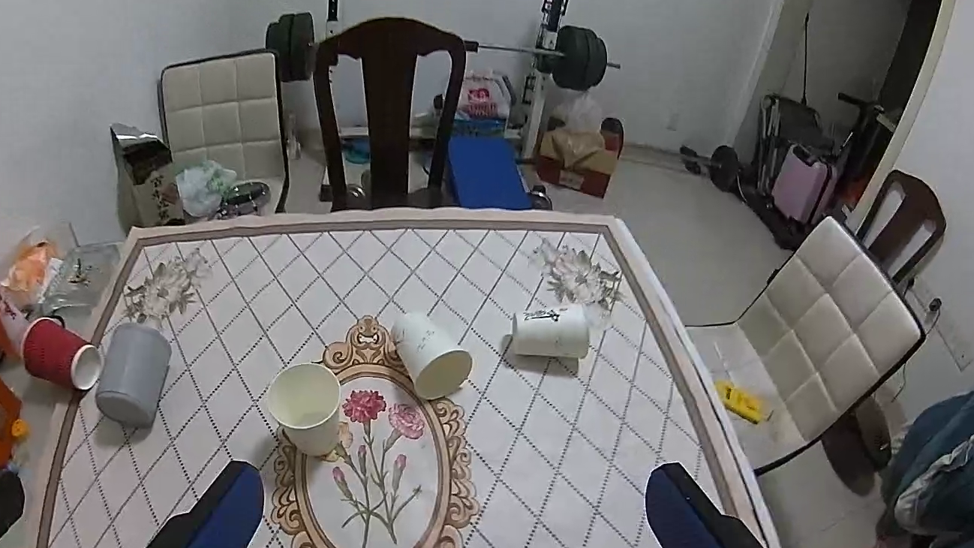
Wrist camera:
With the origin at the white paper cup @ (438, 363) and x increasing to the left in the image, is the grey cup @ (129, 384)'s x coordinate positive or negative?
positive

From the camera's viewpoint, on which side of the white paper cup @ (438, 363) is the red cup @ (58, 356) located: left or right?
left

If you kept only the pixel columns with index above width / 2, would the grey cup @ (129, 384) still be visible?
no

